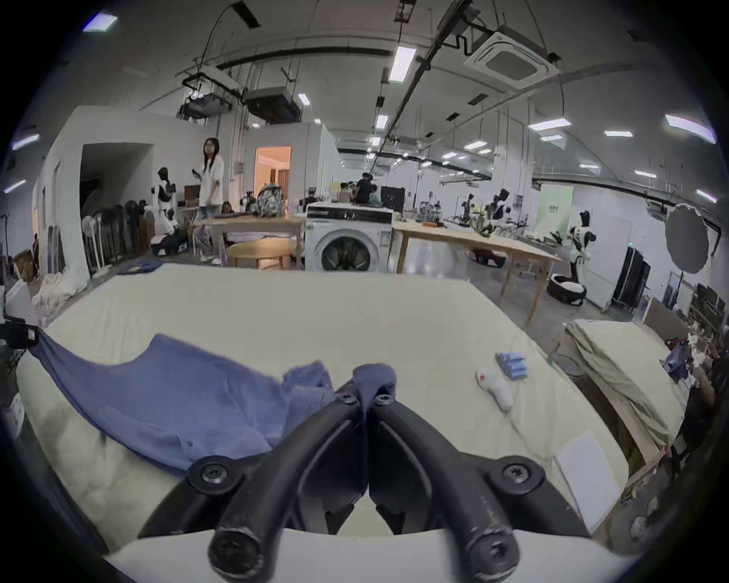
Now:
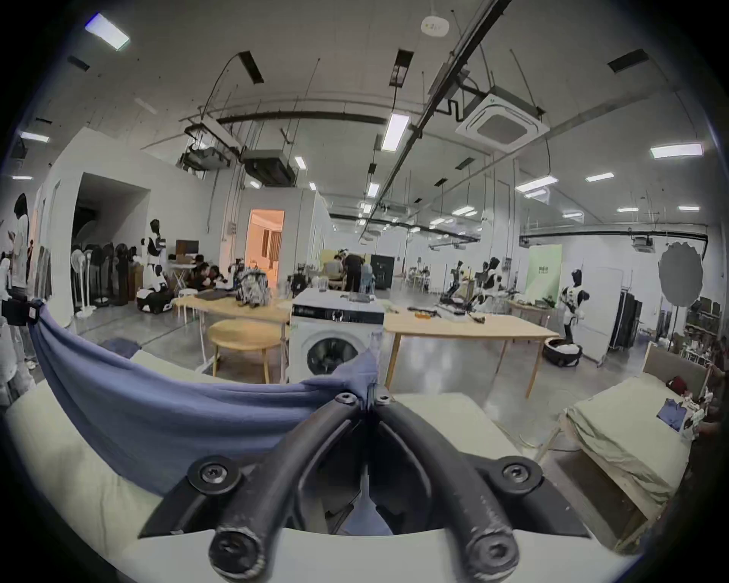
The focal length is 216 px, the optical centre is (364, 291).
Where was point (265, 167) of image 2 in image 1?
[268, 105]
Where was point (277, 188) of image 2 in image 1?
[283, 124]
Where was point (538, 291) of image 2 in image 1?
[547, 228]
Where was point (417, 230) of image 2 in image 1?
[428, 164]
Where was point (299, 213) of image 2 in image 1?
[307, 147]
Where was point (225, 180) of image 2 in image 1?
[228, 123]
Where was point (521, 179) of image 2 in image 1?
[535, 119]
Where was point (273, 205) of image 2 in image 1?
[279, 142]
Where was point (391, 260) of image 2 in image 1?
[401, 191]
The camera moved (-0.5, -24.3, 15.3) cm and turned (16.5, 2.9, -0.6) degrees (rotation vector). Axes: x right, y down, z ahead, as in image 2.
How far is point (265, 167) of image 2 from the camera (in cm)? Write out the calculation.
Match in image 1: (268, 105)
Lens distortion: too large to triangulate
Depth ≈ 435.8 cm
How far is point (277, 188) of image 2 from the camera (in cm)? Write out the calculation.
Match in image 1: (283, 124)
Lens distortion: too large to triangulate
Depth ≈ 558.2 cm
